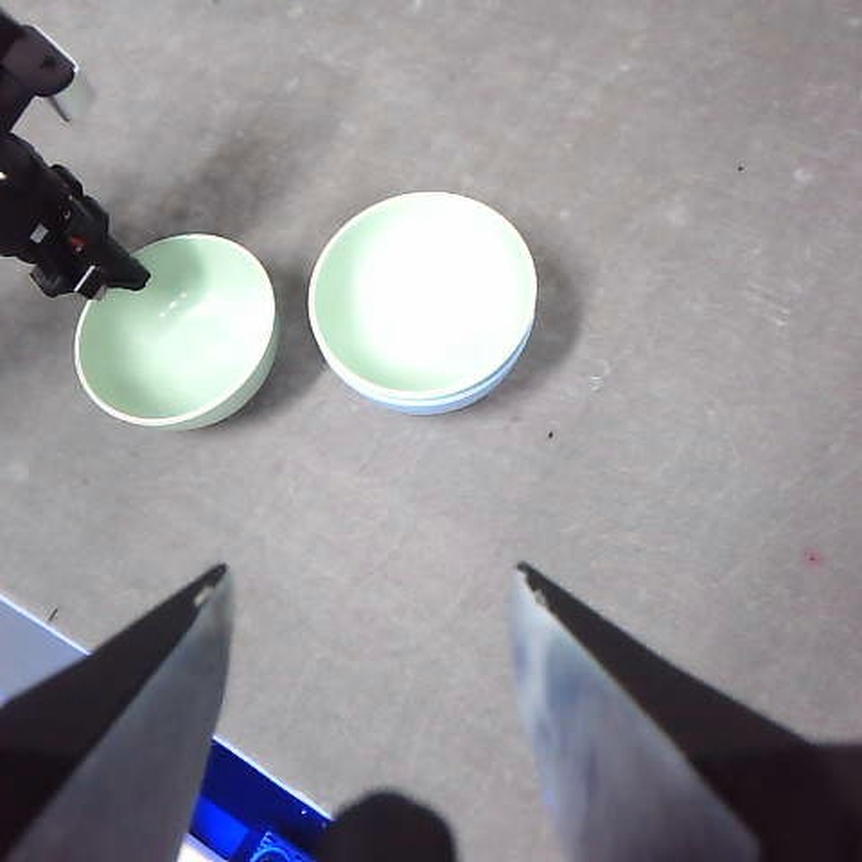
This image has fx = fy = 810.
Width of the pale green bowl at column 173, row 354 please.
13.4cm.
